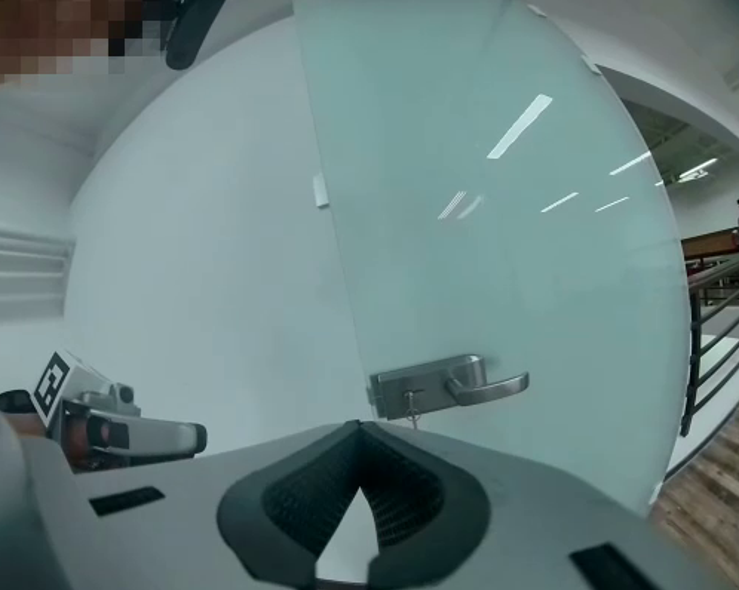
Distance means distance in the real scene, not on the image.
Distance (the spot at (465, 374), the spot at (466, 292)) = 12.6 cm
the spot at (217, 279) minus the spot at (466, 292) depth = 11.1 cm
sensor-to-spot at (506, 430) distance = 33.6 cm
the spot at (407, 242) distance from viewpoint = 34.7 cm
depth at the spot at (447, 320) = 33.7 cm
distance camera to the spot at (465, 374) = 31.2 cm
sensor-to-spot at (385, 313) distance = 33.9 cm
